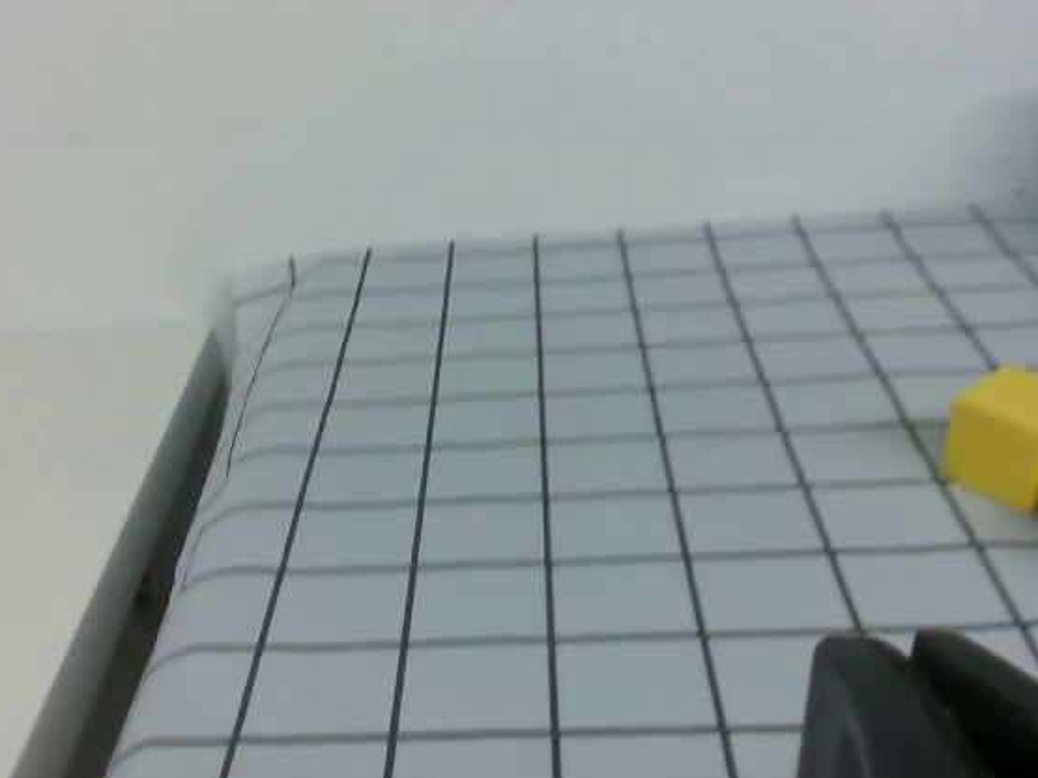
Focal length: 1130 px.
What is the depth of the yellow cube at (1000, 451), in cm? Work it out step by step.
Real size ≈ 4.9 cm
Endpoints: (993, 499), (1013, 368)
Size in pixels = √((1013 - 993)² + (499 - 368)²) = 133 px
Depth = focal length × real size / size in pixels = 1130 × 4.9 / 133 = 41.6 cm
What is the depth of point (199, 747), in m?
0.334
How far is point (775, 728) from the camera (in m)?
0.323
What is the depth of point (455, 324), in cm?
56.6
